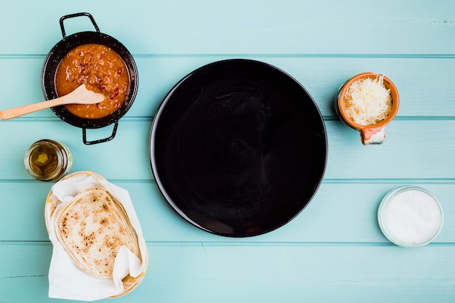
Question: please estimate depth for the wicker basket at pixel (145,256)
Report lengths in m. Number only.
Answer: 0.914

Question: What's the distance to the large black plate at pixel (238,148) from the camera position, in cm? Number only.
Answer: 94.3

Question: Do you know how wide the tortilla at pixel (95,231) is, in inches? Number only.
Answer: 5.6

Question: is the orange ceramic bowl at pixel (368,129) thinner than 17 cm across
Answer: Yes

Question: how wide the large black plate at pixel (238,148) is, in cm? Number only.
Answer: 28.0

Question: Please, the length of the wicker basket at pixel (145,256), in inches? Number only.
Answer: 7.7

